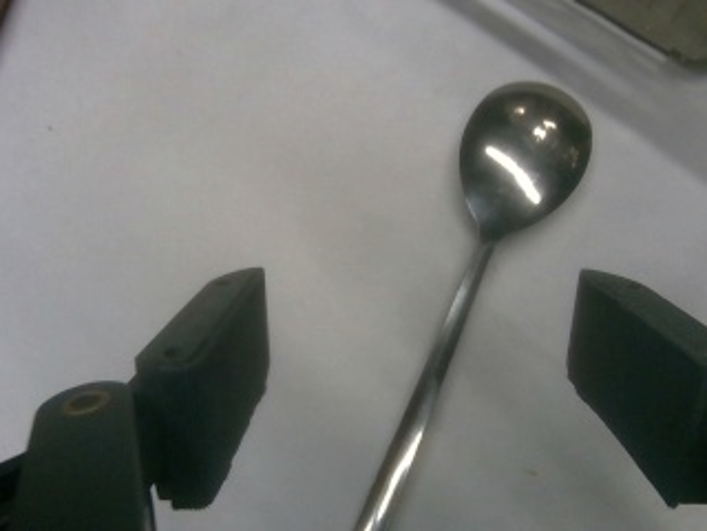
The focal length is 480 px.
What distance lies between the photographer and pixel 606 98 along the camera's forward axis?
0.469ft

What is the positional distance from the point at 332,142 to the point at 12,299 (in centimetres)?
12.2

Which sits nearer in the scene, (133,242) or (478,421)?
(478,421)

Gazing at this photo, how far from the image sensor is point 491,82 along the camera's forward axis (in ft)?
0.493

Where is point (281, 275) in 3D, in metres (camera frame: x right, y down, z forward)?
(-0.022, 0.003, 0.153)

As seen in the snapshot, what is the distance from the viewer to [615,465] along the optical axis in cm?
12.8

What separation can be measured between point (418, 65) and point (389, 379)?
100 mm

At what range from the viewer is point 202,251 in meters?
0.159

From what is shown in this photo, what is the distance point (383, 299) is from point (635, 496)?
8.8 cm

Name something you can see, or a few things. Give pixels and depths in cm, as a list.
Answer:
- spoon (482, 255): 14.3 cm

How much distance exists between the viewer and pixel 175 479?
2.74 inches

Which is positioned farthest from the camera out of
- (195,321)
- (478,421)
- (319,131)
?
(319,131)

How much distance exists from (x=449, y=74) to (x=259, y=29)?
2.68 inches

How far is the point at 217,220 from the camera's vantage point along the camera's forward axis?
0.524 ft

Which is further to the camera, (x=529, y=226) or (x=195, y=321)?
(x=529, y=226)

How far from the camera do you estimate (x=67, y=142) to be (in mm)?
174

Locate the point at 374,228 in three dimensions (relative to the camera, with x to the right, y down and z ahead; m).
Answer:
(0.007, -0.011, 0.150)

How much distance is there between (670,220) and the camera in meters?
0.135
